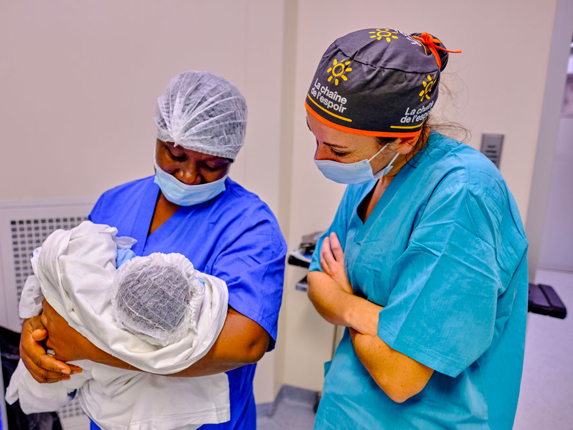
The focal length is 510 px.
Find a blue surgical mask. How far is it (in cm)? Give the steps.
Pixel: (352, 170)
Opposite edges: (320, 170), (391, 169)
Size in the image = √((391 - 320)² + (170 - 169)²) = 71 px
Actual size ≈ 14.0 cm
Distance from the camera = focal length × actual size / size in the image = 510 × 14.0 / 71 = 100.6 cm
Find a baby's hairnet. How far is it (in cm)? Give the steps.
Pixel: (156, 297)
Opposite edges: (155, 344), (158, 252)
Size in the image = √((158 - 155)² + (344 - 252)²) = 92 px
Actual size ≈ 14.9 cm
Distance from the camera = focal length × actual size / size in the image = 510 × 14.9 / 92 = 82.6 cm
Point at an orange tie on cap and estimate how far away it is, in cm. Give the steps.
Pixel: (434, 46)
Opposite edges: (412, 36), (461, 52)
Size in the image = √((461 - 412)² + (52 - 36)²) = 52 px
Actual size ≈ 9.1 cm
Distance from the camera = focal length × actual size / size in the image = 510 × 9.1 / 52 = 89.2 cm
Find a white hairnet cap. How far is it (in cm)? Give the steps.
Pixel: (202, 114)
Opposite edges: (162, 94), (244, 134)
Size in the image = √((244 - 162)² + (134 - 94)²) = 91 px
Actual size ≈ 19.3 cm
Distance from the camera = focal length × actual size / size in the image = 510 × 19.3 / 91 = 108.2 cm
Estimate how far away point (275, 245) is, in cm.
104.4
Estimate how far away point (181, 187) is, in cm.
108.7
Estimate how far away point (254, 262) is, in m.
0.996
